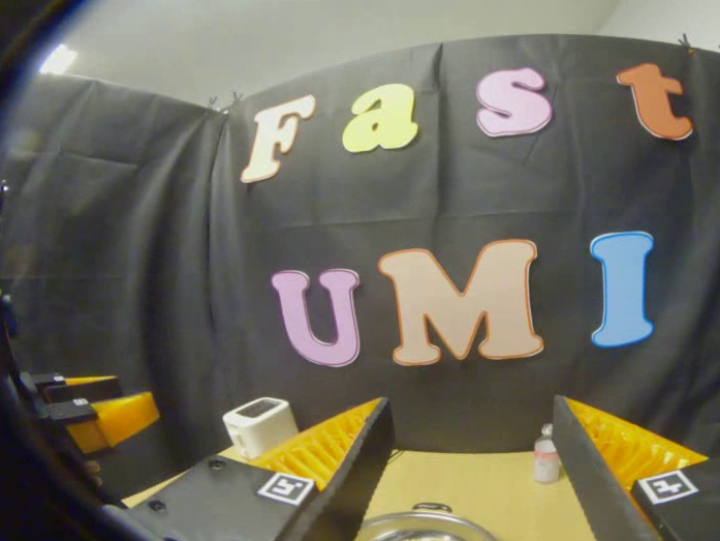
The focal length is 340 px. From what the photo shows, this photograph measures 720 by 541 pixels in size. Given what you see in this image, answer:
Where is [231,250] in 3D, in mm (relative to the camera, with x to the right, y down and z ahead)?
(-453, -71, 1092)

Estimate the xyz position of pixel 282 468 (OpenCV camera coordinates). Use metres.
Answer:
(-0.033, 0.072, 0.092)

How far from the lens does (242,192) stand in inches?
42.47

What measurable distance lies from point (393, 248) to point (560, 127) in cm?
54.6

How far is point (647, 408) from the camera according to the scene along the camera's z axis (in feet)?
1.822

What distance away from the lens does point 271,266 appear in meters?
1.002

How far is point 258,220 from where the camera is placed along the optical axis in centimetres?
103.3

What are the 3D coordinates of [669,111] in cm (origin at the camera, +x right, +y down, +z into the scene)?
(74.8, -49.7, 47.7)

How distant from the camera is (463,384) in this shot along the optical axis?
2.524 ft

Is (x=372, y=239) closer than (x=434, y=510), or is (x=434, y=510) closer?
(x=434, y=510)

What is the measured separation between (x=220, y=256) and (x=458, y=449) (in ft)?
3.398

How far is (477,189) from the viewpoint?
2.385 ft

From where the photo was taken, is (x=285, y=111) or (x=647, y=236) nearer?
(x=647, y=236)

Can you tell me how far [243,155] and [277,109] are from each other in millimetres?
217

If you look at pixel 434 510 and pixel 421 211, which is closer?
pixel 434 510

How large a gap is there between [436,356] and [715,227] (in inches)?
32.64

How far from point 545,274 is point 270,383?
36.29 inches

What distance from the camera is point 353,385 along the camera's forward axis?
0.895 meters

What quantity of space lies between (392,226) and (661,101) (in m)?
0.838

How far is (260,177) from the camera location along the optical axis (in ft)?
3.445

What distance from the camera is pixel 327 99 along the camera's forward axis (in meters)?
0.938
